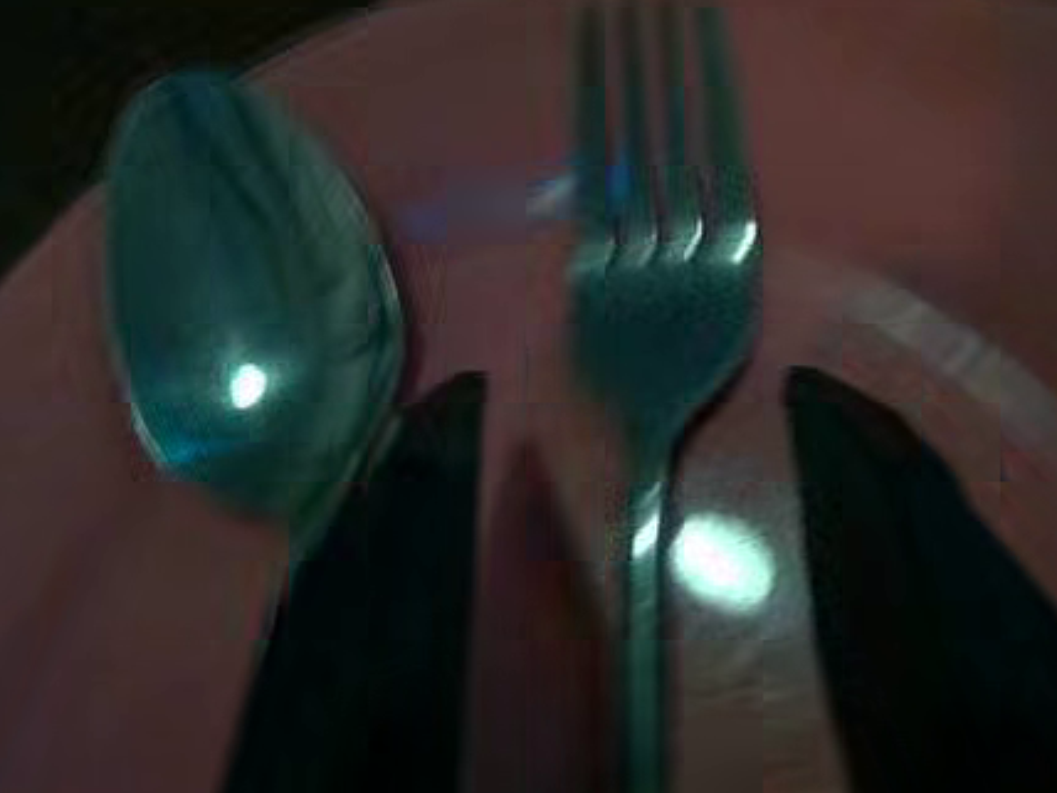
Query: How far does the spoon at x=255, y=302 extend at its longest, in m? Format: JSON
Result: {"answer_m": 0.055}
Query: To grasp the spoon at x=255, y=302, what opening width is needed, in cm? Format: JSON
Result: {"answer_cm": 3.6}
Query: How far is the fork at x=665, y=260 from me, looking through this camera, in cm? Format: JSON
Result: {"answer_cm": 12.2}
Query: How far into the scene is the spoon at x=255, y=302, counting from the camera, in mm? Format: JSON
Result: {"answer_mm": 122}
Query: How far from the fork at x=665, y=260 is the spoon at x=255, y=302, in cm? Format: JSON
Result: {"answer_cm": 5.0}
